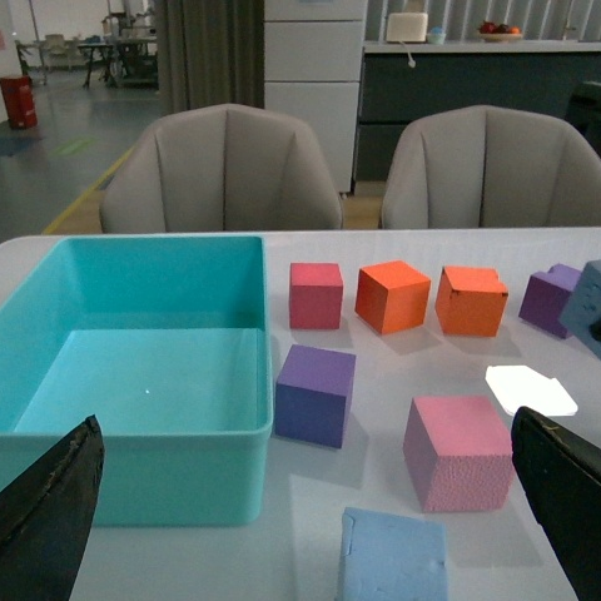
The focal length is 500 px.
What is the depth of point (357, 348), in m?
0.56
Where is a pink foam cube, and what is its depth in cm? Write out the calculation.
Position in the image: (457, 447)
Edge pixels: (457, 397), (460, 511)
Apparent size = √((460 - 457)² + (511 - 397)²) = 114 px
Actual size ≈ 8.3 cm
Depth = focal length × actual size / apparent size = 500 × 8.3 / 114 = 36.4 cm
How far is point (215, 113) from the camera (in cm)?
103.1
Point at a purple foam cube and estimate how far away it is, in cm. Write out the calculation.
Position in the image: (316, 378)
Edge pixels: (305, 441), (321, 349)
Apparent size = √((321 - 305)² + (441 - 349)²) = 93 px
Actual size ≈ 7.9 cm
Depth = focal length × actual size / apparent size = 500 × 7.9 / 93 = 42.5 cm
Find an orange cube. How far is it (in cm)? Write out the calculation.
Position in the image: (391, 291)
Edge pixels: (356, 293), (427, 301)
Apparent size = √((427 - 356)² + (301 - 293)²) = 71 px
Actual size ≈ 8.0 cm
Depth = focal length × actual size / apparent size = 500 × 8.0 / 71 = 56.3 cm
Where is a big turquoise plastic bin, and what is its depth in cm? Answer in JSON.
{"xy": [140, 332], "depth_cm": 58.4}
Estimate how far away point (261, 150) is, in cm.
101.2
